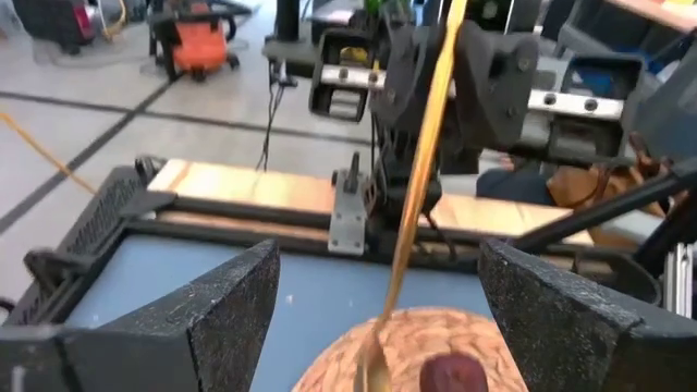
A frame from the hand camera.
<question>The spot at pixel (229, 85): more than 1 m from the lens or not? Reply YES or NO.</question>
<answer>YES.</answer>
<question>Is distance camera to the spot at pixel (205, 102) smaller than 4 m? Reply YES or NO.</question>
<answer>YES.</answer>
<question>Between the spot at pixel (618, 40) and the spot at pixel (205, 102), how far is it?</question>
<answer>Approx. 2.77 m.</answer>
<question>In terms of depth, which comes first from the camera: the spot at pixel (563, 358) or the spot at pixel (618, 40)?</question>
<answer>The spot at pixel (563, 358).</answer>
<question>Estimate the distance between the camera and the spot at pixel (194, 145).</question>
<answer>Approx. 2.10 m.</answer>
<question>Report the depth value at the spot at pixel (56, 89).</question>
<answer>Approx. 2.42 m.</answer>
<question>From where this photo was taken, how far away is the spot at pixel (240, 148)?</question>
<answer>Approx. 2.11 m.</answer>
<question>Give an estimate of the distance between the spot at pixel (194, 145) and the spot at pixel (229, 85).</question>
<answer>Approx. 0.85 m.</answer>
